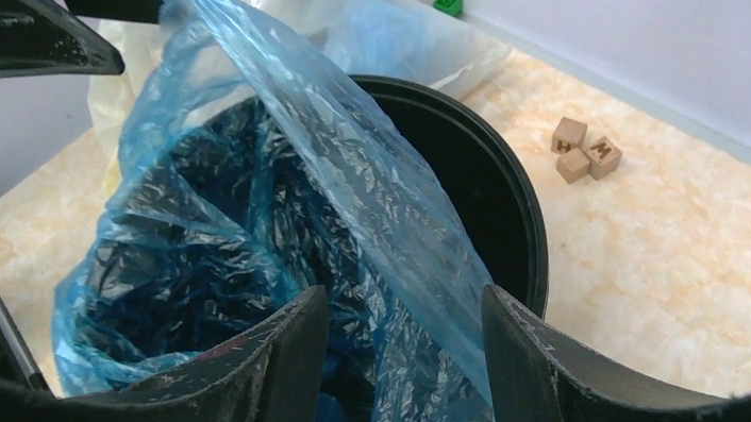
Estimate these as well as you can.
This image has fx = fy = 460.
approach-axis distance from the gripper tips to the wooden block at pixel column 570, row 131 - 34.3 cm
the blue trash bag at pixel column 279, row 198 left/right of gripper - left
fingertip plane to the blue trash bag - 14.2 cm
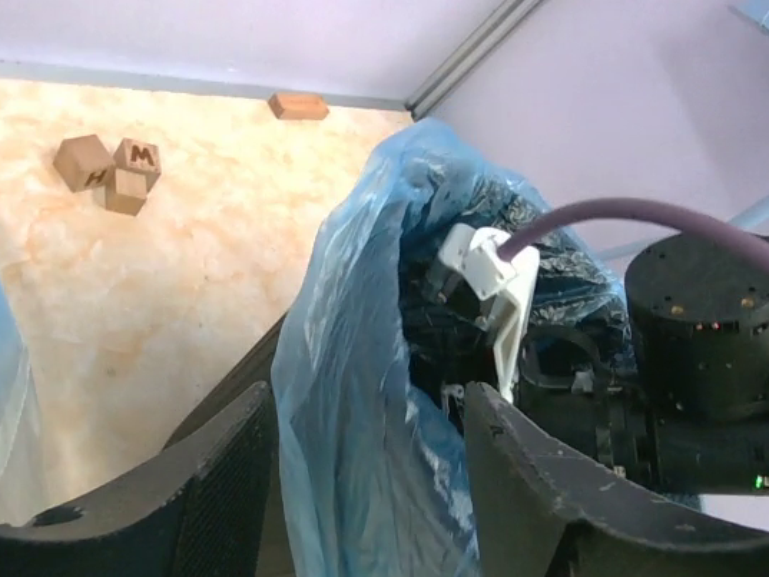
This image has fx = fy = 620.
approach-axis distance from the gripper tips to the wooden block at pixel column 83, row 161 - 31.7 cm
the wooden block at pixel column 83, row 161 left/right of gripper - left
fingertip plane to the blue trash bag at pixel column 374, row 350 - 4.4 cm
